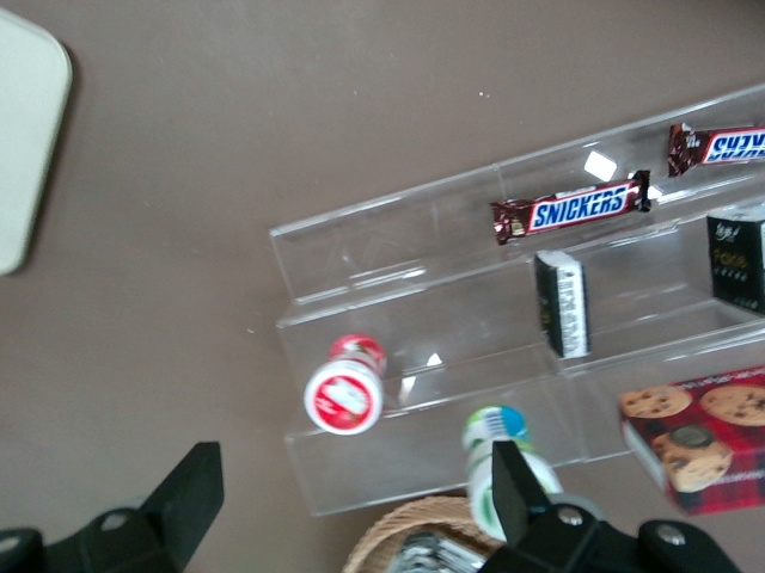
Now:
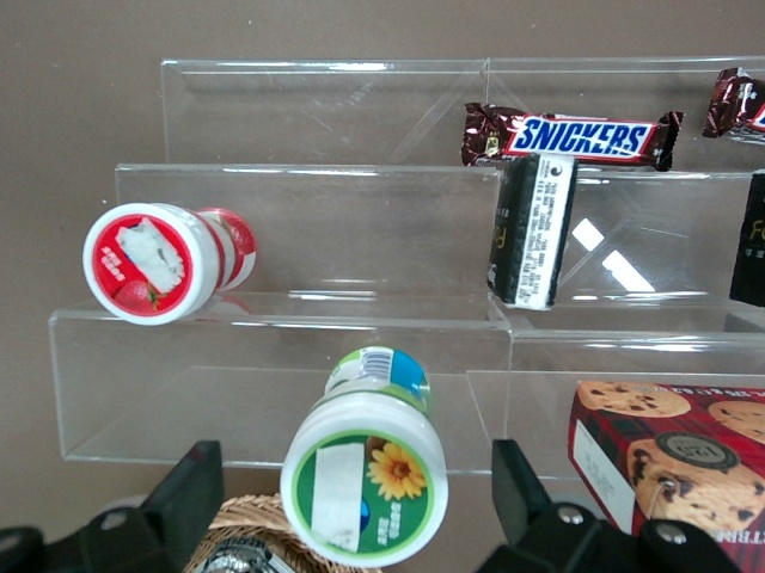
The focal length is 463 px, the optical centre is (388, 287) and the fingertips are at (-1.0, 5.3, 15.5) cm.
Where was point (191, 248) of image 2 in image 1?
[369, 386]
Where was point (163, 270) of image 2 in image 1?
[354, 402]
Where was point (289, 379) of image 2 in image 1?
[438, 437]
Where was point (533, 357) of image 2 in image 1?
[586, 385]
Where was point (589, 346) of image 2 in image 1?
[621, 368]
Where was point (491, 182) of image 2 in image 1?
[526, 267]
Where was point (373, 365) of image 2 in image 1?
[493, 424]
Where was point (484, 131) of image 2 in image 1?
[508, 221]
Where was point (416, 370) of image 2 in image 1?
[517, 418]
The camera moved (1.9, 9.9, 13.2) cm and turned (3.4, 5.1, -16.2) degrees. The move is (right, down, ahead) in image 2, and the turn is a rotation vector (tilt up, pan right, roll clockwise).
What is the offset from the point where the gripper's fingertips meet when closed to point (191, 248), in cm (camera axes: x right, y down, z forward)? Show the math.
In image 1: (369, 386)
Lens distortion: small
With the camera's turn undone = (369, 386) rotated by (-3.4, -5.1, 16.2) degrees = (296, 401)
Disparity in y = 401 - 248 = 153 px
Pixels from centre = 401 - 287 = 114 px
Depth = (focal length * move down - pixels from centre * move ahead) / disparity = (463 * 9.9 - 114 * 13.2) / 153 = (4583.7 - 1504.8) / 153 = 3078.9 / 153 = 20.1 cm
Right of the camera = (x - centre x) * depth / focal length = (191 - 388) * 20.1 / 463 = -8.6 cm
Down from the camera = (y - centre y) * depth / focal length = (248 - 287) * 20.1 / 463 = -1.7 cm
From the fingertips = (right, down, depth) - fingertips = (-8.6, -1.7, 20.1) - (-1.0, 5.3, 15.5) = (-7.6, -7.0, 4.6) cm
Between the fingers? no
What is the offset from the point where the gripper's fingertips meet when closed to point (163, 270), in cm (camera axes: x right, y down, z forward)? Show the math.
In image 1: (354, 402)
Lens distortion: small
With the camera's turn undone = (354, 402) rotated by (-3.4, -5.1, 16.2) degrees = (276, 413)
Disparity in y = 413 - 270 = 143 px
Pixels from centre = 413 - 287 = 126 px
Depth = (focal length * move down - pixels from centre * move ahead) / disparity = (463 * 9.9 - 126 * 13.2) / 143 = (4583.7 - 1663.2) / 143 = 2920.5 / 143 = 20.4 cm
Right of the camera = (x - centre x) * depth / focal length = (163 - 388) * 20.4 / 463 = -9.9 cm
Down from the camera = (y - centre y) * depth / focal length = (270 - 287) * 20.4 / 463 = -0.7 cm
From the fingertips = (right, down, depth) - fingertips = (-9.9, -0.7, 20.4) - (-1.0, 5.3, 15.5) = (-8.9, -6.0, 4.9) cm
Between the fingers? no
